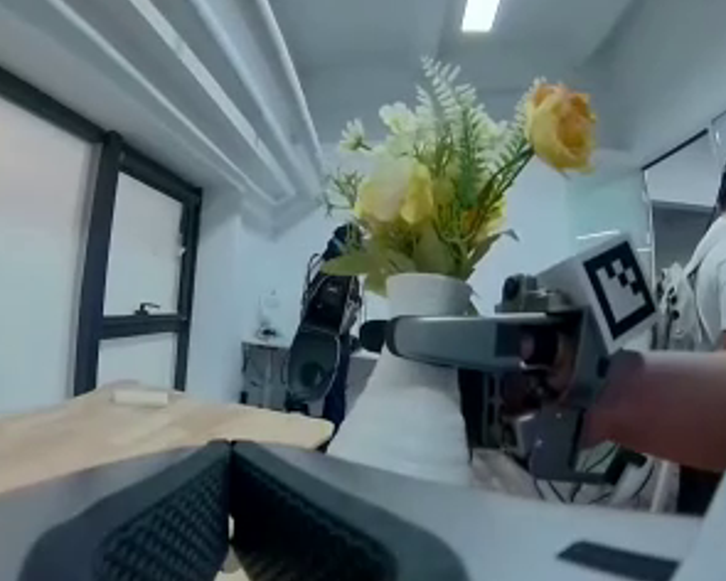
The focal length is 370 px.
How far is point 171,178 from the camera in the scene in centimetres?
179.5

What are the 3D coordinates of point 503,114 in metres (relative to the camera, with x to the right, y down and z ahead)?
(1.273, -1.453, 3.125)

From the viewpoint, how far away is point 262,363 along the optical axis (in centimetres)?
264.0

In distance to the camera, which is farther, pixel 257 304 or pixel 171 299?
pixel 257 304

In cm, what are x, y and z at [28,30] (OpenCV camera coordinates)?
(-81.1, -69.6, 55.8)

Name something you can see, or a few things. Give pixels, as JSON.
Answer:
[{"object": "vase", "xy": [417, 392]}]

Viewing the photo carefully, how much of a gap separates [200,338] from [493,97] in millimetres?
3083

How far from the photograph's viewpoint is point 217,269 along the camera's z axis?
217.4 cm

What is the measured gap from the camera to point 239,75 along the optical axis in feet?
4.20

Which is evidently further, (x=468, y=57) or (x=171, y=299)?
(x=468, y=57)

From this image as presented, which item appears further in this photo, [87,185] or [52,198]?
[87,185]

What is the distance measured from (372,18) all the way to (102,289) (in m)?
2.83

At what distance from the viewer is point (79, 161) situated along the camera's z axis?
1159mm

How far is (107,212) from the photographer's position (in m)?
1.29

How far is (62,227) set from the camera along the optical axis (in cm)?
111.6

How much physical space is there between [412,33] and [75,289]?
3.15 meters

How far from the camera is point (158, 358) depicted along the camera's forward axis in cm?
190.2

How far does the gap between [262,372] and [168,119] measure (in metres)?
1.91
